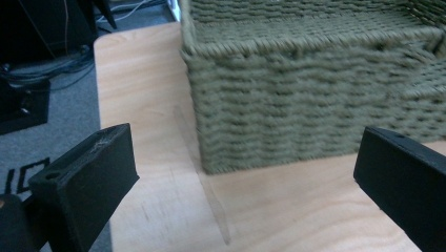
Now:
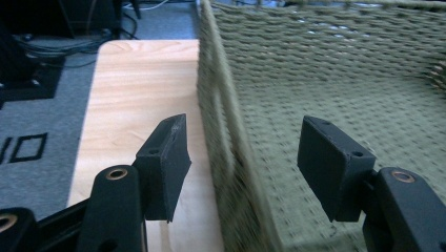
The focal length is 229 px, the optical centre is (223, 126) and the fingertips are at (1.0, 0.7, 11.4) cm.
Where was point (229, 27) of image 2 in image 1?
out of view
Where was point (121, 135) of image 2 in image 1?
[140, 114]
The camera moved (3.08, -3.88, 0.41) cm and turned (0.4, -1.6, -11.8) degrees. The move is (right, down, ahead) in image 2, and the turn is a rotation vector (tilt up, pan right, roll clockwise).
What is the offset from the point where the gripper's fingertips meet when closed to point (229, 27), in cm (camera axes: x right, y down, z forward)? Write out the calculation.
Match in image 1: out of view, so can't triangulate
Depth by eye ≈ 25.6 cm
Right of the camera = (x − centre x) × depth / focal length = (229 − 223) × 25.6 / 229 = 0.7 cm
Down from the camera = (y − centre y) × depth / focal length = (27 − 126) × 25.6 / 229 = -11.1 cm
Offset = (right, down, depth) − fingertips = (0.7, -11.1, 25.6) − (1.0, 0.7, 11.4) = (-0.3, -11.8, 14.2) cm
Is that point where the fingertips would close? no
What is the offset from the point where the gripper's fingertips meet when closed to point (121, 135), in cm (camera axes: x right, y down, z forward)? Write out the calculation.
Match in image 1: (140, 114)
Lens distortion: small
With the camera's turn undone = (140, 114) rotated by (-0.4, 1.6, 11.8) degrees = (151, 100)
Shift in y = 100 − 135 = -35 px
Pixels from centre = 100 − 126 = -26 px
Depth = (focal length × move down − pixels from centre × move ahead) / shift = (229 × (-3.88) − (-26) × 0.41) / (-35) = (-888.52 − (-10.66)) / (-35) = -877.86 / (-35) = 25.1 cm
Right of the camera = (x − centre x) × depth / focal length = (121 − 223) × 25.1 / 229 = -11.2 cm
Down from the camera = (y − centre y) × depth / focal length = (135 − 126) × 25.1 / 229 = 1.0 cm
Offset = (right, down, depth) − fingertips = (-11.2, 1.0, 25.1) − (1.0, 0.7, 11.4) = (-12.2, 0.3, 13.7) cm
Is that point where the fingertips would close? no
